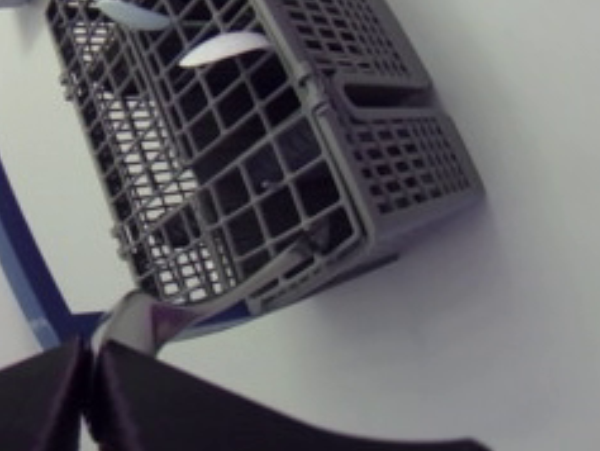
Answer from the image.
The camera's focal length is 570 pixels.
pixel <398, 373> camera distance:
337 mm
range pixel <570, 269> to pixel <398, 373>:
123 mm
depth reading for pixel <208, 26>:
228 mm
